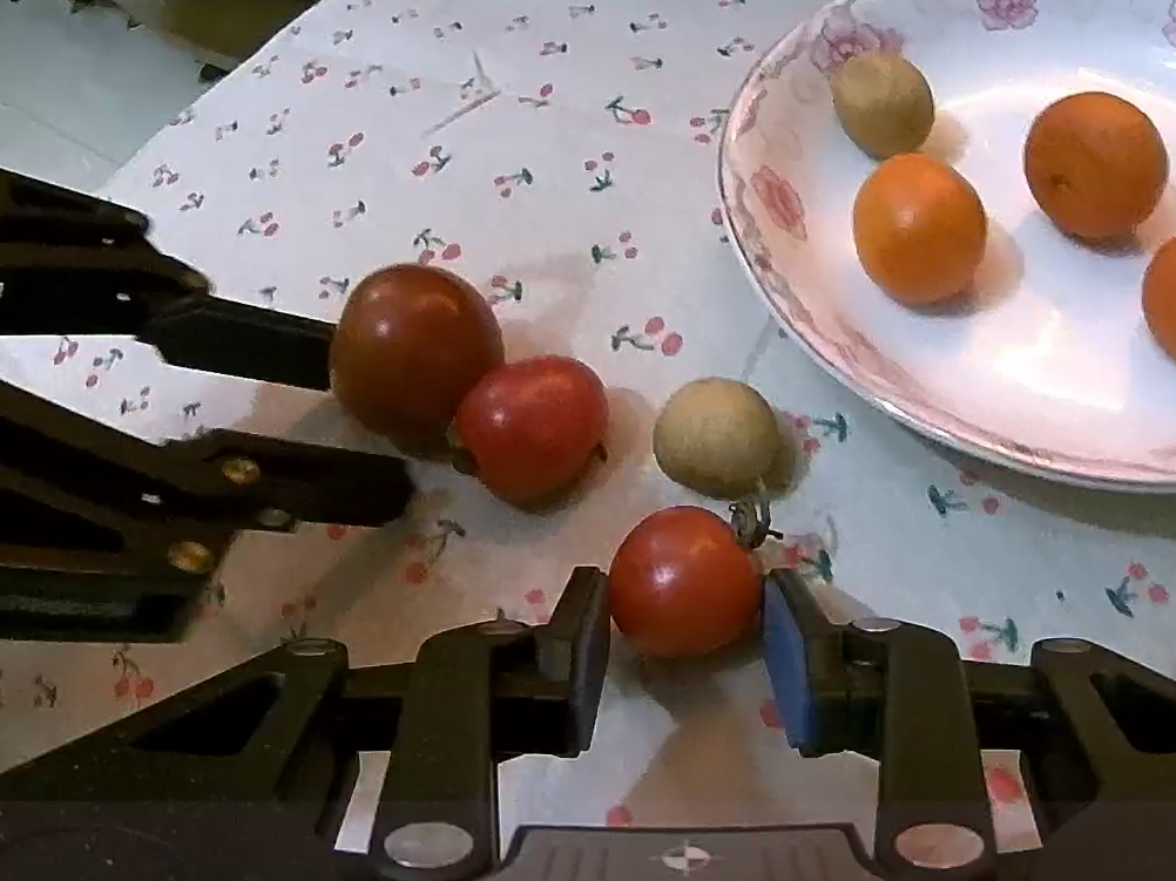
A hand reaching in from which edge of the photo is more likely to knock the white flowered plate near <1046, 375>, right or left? right
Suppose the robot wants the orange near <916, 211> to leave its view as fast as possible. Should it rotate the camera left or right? left
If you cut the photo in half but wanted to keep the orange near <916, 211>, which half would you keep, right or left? right
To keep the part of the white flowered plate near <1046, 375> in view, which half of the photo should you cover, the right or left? left
